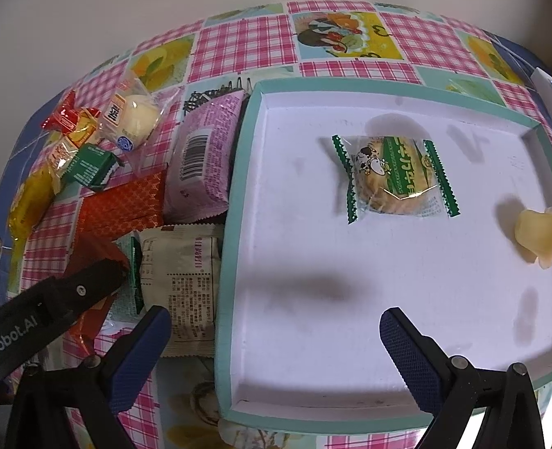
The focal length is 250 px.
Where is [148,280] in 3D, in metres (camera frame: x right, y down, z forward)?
(-0.077, 0.033, 0.136)

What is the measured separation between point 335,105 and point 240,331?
183 mm

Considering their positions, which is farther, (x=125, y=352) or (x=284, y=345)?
(x=284, y=345)

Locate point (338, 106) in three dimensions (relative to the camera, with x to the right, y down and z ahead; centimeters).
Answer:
(5.2, -9.7, 18.8)

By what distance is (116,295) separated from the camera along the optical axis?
13.8 cm

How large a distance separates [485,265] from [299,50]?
0.871ft

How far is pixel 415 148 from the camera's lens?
144 millimetres

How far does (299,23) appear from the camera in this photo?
24.2 cm

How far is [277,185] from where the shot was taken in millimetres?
173

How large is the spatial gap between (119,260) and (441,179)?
0.689 ft

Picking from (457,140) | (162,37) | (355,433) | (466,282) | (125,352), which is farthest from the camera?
(162,37)

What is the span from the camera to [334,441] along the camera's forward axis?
4.46 inches

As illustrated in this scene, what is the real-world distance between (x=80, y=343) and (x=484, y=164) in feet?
1.086

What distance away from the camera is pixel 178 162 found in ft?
0.503

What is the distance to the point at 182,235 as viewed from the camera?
15.1cm

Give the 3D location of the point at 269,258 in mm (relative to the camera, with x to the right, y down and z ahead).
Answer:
(-4, 21, 158)

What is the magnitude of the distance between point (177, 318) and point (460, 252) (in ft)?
0.610

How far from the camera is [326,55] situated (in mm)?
218

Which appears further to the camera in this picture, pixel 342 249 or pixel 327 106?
pixel 327 106

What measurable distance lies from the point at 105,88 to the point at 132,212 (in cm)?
26.5

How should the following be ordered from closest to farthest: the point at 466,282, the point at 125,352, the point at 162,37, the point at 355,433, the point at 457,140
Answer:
the point at 125,352 < the point at 355,433 < the point at 466,282 < the point at 457,140 < the point at 162,37

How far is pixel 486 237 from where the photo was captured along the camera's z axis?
0.448 ft

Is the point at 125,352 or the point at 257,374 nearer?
the point at 125,352
